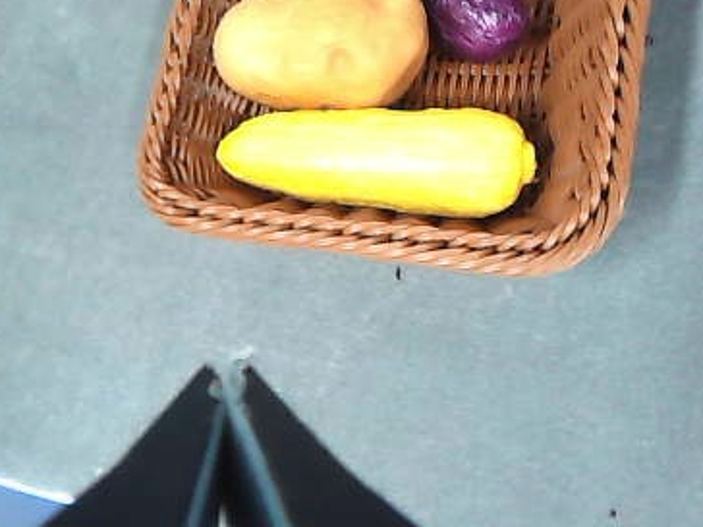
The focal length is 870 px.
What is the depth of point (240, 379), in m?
0.121
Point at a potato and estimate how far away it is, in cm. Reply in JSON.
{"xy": [313, 43], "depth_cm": 35.8}
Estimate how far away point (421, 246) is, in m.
0.322
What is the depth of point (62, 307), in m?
0.437
